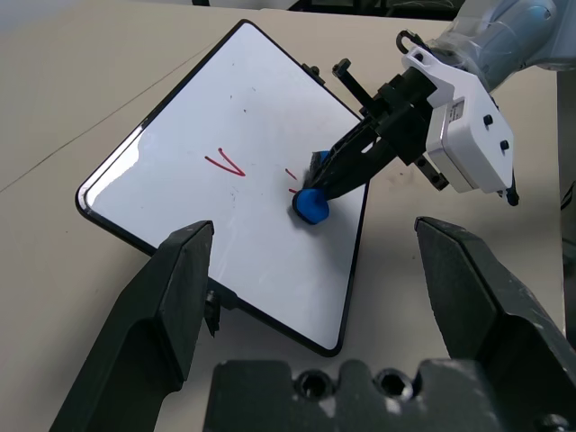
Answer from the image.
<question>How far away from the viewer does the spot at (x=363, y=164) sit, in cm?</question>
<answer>27.7 cm.</answer>
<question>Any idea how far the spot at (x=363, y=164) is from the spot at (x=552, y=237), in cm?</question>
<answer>19.5 cm.</answer>
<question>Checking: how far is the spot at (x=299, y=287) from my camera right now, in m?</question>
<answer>0.266 m.</answer>
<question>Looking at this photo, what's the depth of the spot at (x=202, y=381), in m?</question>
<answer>0.241 m.</answer>
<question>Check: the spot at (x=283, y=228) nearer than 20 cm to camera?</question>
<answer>No.</answer>
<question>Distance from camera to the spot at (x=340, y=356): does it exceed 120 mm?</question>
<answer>Yes.</answer>
